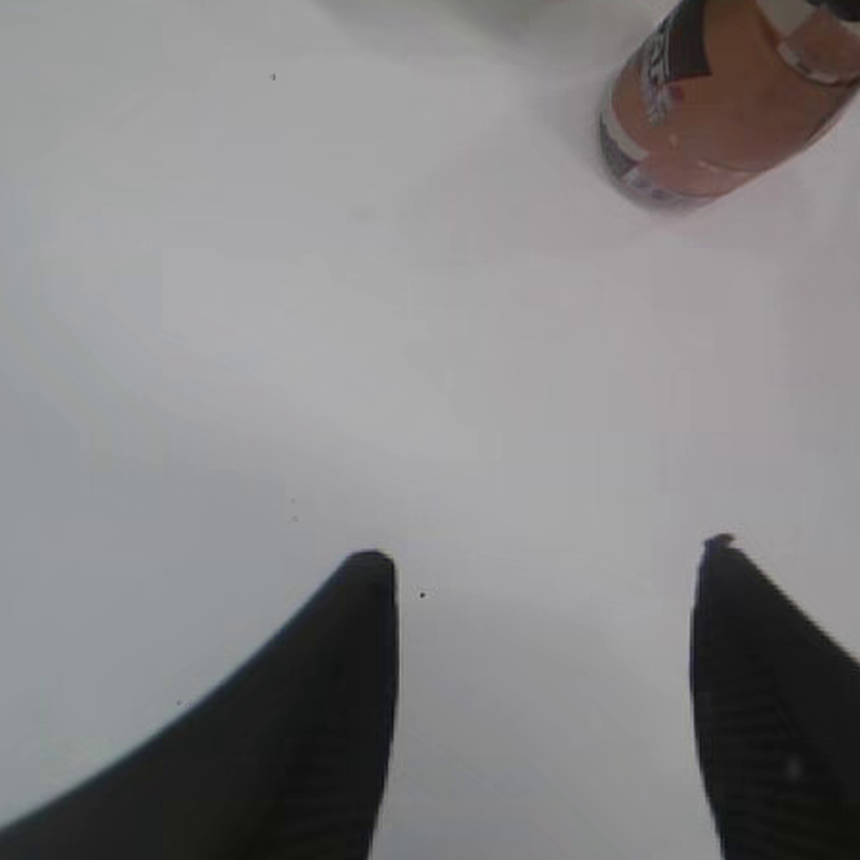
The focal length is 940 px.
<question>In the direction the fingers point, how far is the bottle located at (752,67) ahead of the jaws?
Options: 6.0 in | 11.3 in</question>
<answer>6.0 in</answer>
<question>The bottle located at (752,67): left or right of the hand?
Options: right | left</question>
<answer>right</answer>
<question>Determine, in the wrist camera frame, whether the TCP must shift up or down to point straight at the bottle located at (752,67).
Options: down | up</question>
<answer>up</answer>
